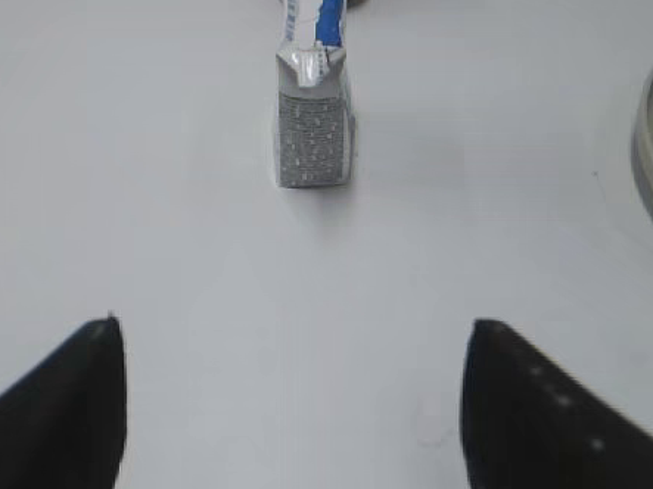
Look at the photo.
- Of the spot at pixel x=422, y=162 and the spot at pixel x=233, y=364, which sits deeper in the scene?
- It's the spot at pixel x=422, y=162.
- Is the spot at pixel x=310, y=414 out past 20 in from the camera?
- no
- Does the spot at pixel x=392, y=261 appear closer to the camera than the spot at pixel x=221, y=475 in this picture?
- no
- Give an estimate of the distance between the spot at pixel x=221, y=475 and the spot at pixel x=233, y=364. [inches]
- Roughly 2.1 in in a straight line.
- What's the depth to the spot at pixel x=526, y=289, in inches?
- 15.5 in.
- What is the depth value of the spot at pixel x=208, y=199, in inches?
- About 16.5 in.
